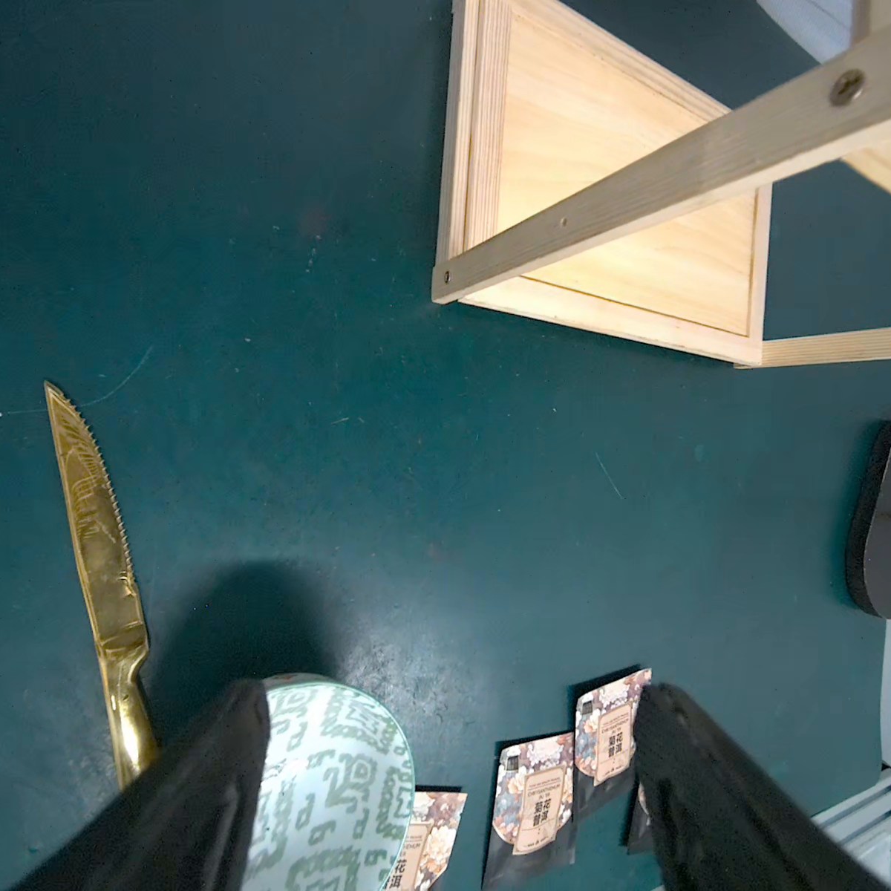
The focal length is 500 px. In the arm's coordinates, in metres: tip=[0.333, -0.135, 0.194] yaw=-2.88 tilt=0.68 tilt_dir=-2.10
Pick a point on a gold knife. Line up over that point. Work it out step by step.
Gold knife: pixel (96, 540)
Spot straight below the gripper: (276, 532)
Error right in the image ≈ -0.075 m
Error up in the image ≈ 0.005 m
Image right, in the arm's axes = (cos(yaw), sin(yaw)) = (cos(-2.88), sin(-2.88)) = (-0.966, -0.259)
Image up, in the arm's axes = (-sin(yaw), cos(yaw)) = (0.259, -0.966)
Move = error right × image right + error up × image up = -0.075 × (-0.966, -0.259) + 0.005 × (0.259, -0.966) = (0.074, 0.015) m
Target = tip + move = (0.333, -0.135) + (0.074, 0.015) = (0.407, -0.120) m
Length of the move = √(0.074² + 0.015²) = 0.076 m
Already lined up (within 0.02 m)? 0.076 ≥ 0.02, so no
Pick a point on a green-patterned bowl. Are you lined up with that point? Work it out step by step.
Green-patterned bowl: pixel (337, 770)
Spot straight below the gripper: (276, 532)
Error right in the image ≈ 0.027 m
Error up in the image ≈ -0.115 m
Image right, in the arm's axes = (cos(yaw), sin(yaw)) = (cos(-2.88), sin(-2.88)) = (-0.966, -0.259)
Image up, in the arm's axes = (-sin(yaw), cos(yaw)) = (0.259, -0.966)
Move = error right × image right + error up × image up = 0.027 × (-0.966, -0.259) + (-0.115) × (0.259, -0.966) = (-0.056, 0.104) m
Target = tip + move = (0.333, -0.135) + (-0.056, 0.104) = (0.277, -0.031) m
Length of the move = √((-0.056)² + 0.104²) = 0.118 m
Lined up (within 0.02 m)? 0.118 ≥ 0.02, so no
